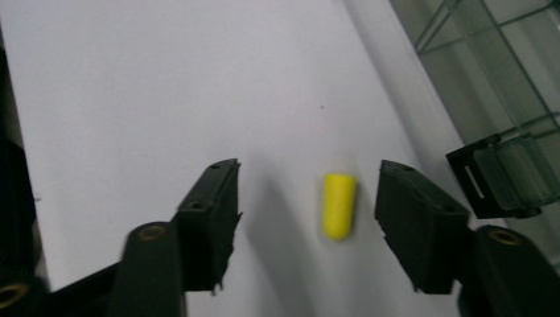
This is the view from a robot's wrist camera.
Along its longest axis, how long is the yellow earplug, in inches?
0.9 in

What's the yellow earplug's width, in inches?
0.4 in

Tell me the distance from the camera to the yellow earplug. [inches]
4.2 in

